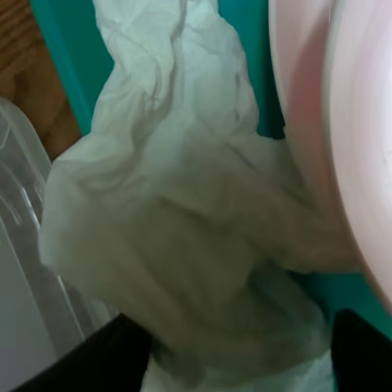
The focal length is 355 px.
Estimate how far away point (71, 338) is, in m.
0.132
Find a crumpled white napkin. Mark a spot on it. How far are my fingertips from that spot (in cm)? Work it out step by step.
Where the fingertips would meet: pixel (238, 322), depth ≈ 9.5 cm
Crumpled white napkin: pixel (187, 218), depth ≈ 9.1 cm
Ahead = object depth - fingertip depth = 9.1 - 9.5 = -0.4 cm
Right of the fingertips ≈ -1.3 cm
Down from the fingertips ≈ -2.8 cm
Distance = √(ahead² + right² + down²) = √((-0.4)² + (-1.3)² + (-2.8)²) = 3.1 cm
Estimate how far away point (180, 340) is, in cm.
8.9
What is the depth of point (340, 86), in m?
0.087
